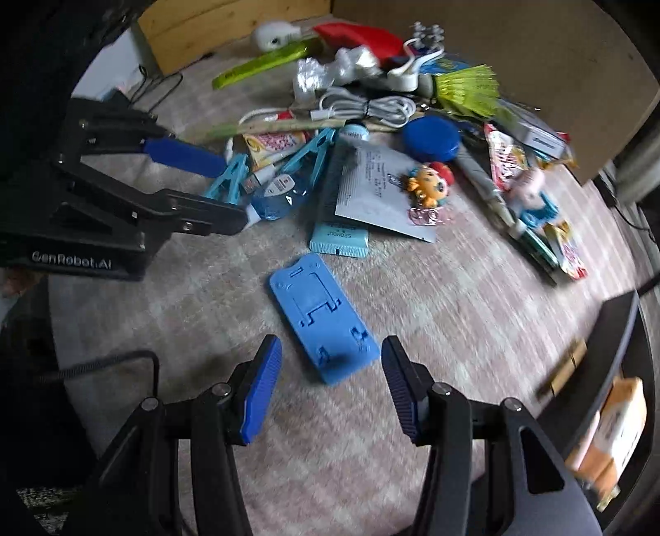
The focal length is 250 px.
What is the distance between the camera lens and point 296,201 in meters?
0.161

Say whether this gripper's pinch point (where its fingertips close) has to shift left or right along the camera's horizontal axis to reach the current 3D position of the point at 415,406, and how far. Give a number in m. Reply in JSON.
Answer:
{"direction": "right", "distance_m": 0.026}

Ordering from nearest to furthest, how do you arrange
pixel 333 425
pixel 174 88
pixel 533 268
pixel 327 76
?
pixel 333 425, pixel 533 268, pixel 327 76, pixel 174 88

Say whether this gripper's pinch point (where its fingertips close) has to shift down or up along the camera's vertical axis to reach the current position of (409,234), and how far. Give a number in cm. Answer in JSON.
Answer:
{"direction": "up", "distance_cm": 6.1}

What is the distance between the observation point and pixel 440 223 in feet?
0.551

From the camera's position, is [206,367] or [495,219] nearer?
[206,367]

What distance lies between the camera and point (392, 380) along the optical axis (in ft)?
0.318

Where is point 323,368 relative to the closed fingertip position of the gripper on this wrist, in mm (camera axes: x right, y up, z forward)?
(-6, -16, 6)

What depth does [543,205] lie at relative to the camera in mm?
157

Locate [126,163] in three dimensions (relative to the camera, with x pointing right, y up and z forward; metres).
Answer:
(-0.240, 0.129, 0.204)

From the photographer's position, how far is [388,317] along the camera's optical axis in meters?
0.150

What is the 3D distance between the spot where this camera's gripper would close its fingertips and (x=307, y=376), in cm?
3.1

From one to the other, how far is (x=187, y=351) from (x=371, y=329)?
0.402 ft

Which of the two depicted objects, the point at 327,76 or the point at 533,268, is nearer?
the point at 533,268

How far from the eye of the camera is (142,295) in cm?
15.8

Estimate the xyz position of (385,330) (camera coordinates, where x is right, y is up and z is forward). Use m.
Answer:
(0.032, -0.034, 0.148)

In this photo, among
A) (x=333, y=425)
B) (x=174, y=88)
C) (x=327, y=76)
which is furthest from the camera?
(x=174, y=88)

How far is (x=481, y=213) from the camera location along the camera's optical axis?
0.559 ft

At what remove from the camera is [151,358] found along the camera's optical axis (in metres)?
0.144

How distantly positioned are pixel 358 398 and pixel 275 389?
1.95 inches

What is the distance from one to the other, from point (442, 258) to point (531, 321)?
8.9cm

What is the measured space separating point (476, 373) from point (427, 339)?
0.044 m

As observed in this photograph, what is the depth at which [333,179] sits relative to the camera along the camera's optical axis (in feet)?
0.538

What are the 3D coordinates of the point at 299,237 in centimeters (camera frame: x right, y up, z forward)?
(-2.1, 2.4, 16.7)

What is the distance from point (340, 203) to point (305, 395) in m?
0.113

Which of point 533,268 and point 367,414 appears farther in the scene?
point 533,268

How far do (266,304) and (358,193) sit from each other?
87mm
